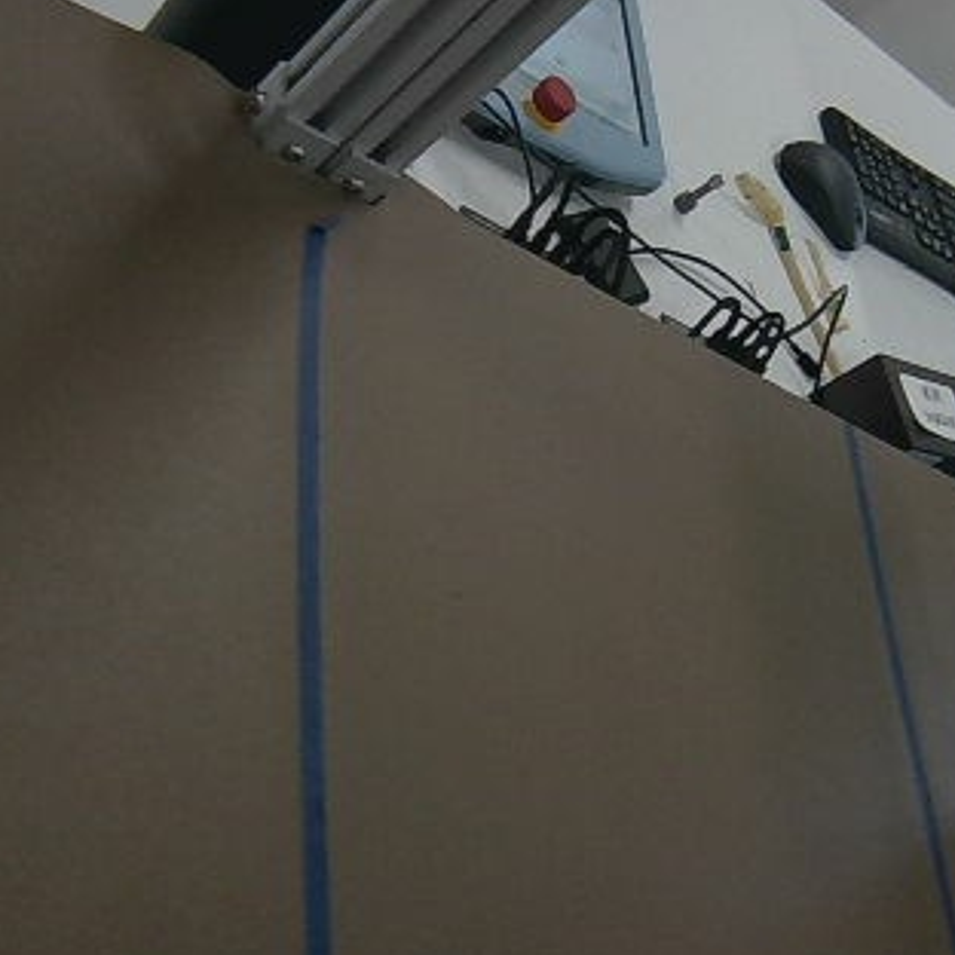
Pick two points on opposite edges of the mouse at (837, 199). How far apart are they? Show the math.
Actual span ≈ 9.8 cm
Edges: (791, 144), (863, 231)
Span in the image = sqrt((863 - 791)^2 + (231 - 144)^2) = 113 px
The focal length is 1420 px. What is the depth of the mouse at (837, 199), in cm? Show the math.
Distance from the camera = focal length * actual span / span in the image = 1420 * 9.8 / 113 = 123.2 cm
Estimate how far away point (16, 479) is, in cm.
47.2
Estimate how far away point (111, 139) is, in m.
0.56
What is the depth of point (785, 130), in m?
1.27
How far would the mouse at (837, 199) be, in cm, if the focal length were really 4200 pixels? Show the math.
Distance from the camera = focal length * actual span / span in the image = 4200 * 9.8 / 113 = 364.2 cm
